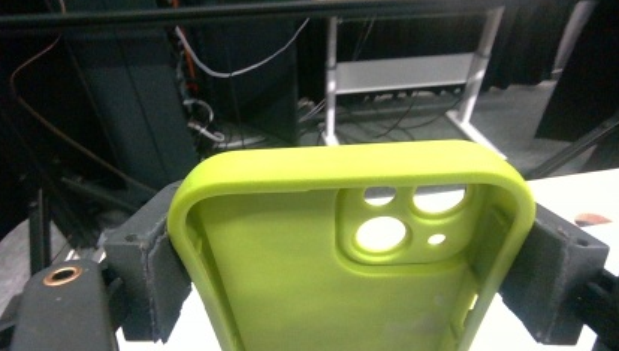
What's the distance to the surface at (368, 54) from the camera position?
[A] 575 centimeters [B] 175 centimeters [C] 317 centimeters
[B]
Depth of the surface at (127, 138) from the viewer?
[A] 69 centimeters [B] 176 centimeters [C] 110 centimeters
[C]
Which is further into the scene, the surface at (603, 26) or the green phone case at (349, 257)?
[A] the green phone case at (349, 257) [B] the surface at (603, 26)
[B]
How big is the depth gap between the surface at (477, 39) and the surface at (470, 289)?
[A] 81 centimeters [B] 170 centimeters
[B]
What's the camera's distance to the surface at (248, 332)?
[A] 11 centimeters [B] 5 centimeters
[A]
Compute the depth of the surface at (139, 84) in camera coordinates.
[A] 64 centimeters [B] 100 centimeters
[B]
